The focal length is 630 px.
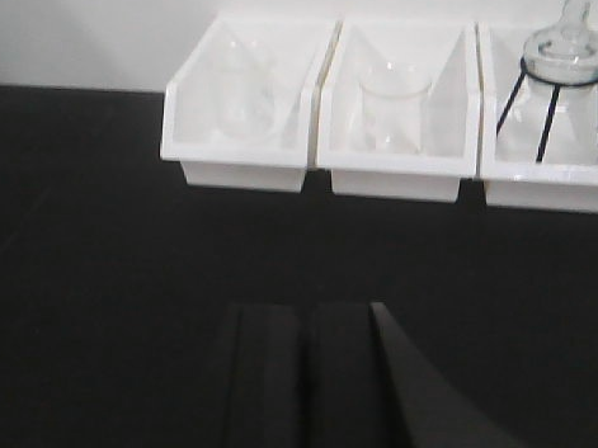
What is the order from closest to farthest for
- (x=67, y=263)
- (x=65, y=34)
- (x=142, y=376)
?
1. (x=142, y=376)
2. (x=67, y=263)
3. (x=65, y=34)

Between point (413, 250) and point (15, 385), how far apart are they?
1.169ft

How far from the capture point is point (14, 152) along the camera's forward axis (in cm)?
76.1

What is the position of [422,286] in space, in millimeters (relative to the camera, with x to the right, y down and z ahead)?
(109, 55, 560)

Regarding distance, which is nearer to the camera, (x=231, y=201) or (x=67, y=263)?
(x=67, y=263)

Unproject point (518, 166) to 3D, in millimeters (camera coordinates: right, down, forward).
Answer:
(204, -53, 579)

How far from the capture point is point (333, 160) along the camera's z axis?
611 millimetres

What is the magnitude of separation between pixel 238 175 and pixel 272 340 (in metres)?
0.568

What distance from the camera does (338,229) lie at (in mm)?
623

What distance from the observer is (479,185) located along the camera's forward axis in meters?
0.660

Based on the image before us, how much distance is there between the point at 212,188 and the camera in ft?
2.240

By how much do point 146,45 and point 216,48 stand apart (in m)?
0.141

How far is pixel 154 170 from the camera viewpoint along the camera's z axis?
71.6cm

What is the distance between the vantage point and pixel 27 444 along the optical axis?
18.49 inches

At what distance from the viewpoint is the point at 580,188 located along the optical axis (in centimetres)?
59.5

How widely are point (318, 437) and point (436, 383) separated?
1.9cm

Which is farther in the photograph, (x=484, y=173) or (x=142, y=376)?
(x=484, y=173)

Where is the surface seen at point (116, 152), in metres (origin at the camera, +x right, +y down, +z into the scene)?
(-0.218, -0.085, 0.748)

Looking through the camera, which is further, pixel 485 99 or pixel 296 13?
pixel 296 13

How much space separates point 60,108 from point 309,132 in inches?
15.93

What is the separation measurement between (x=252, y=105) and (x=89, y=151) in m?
0.203

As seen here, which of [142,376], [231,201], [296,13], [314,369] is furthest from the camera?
[296,13]

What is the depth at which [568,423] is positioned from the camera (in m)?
0.458
